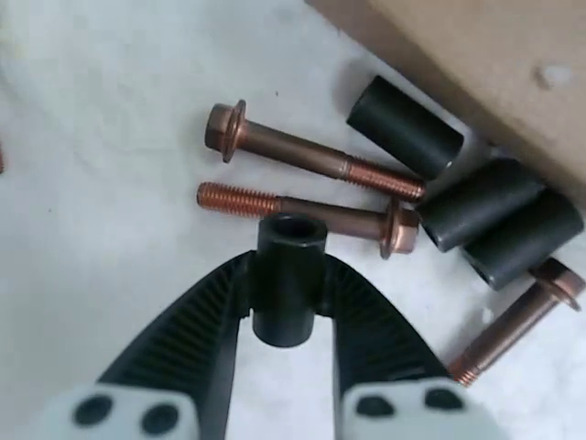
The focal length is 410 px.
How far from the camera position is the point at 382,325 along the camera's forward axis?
0.331 feet

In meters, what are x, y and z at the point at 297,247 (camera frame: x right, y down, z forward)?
(-0.002, 0.008, 0.113)

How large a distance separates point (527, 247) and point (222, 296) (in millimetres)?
102

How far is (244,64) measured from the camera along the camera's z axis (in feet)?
0.501

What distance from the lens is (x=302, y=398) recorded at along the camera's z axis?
0.168m

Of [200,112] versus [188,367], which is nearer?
[188,367]

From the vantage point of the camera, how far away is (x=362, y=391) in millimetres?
79

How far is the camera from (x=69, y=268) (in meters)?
0.165

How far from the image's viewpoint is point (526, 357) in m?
0.163

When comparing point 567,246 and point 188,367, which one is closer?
point 188,367

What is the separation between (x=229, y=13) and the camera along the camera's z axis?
0.151 meters

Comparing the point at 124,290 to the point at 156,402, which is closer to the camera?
the point at 156,402

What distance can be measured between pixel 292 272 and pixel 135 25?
111mm

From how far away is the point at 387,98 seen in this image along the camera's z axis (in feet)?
0.452

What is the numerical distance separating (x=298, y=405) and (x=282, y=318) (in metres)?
0.065

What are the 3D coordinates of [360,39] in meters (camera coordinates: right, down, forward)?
(0.020, -0.064, 0.147)

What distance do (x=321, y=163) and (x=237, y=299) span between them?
0.057m

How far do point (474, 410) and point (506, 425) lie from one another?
0.116 m

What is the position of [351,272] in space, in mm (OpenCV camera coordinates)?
(15, 16, 124)

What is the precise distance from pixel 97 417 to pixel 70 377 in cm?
11.8

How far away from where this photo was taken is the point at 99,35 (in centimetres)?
15.3
